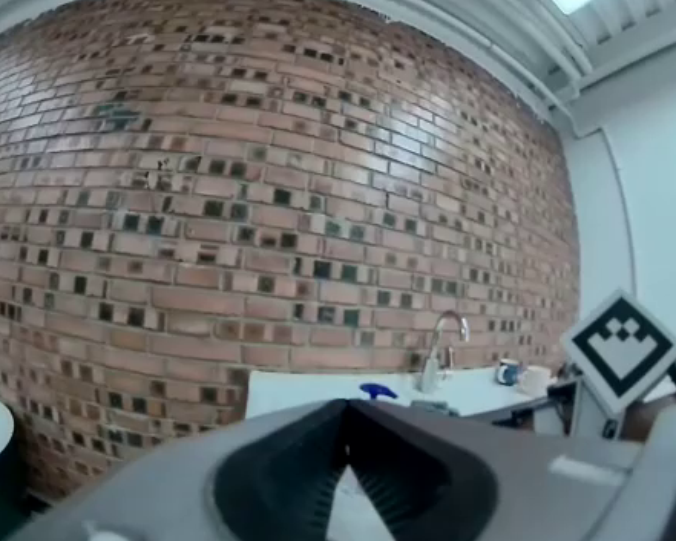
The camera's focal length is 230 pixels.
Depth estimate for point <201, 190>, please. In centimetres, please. 53.6 centimetres
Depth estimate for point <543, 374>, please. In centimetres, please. 55.6 centimetres
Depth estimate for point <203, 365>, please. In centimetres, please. 50.1 centimetres
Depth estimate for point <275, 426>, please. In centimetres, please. 7.2 centimetres
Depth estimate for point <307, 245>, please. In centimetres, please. 60.7 centimetres
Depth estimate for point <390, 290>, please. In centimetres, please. 66.7 centimetres
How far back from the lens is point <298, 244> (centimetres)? 60.0 centimetres
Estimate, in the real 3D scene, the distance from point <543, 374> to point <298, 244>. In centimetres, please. 87.1 centimetres
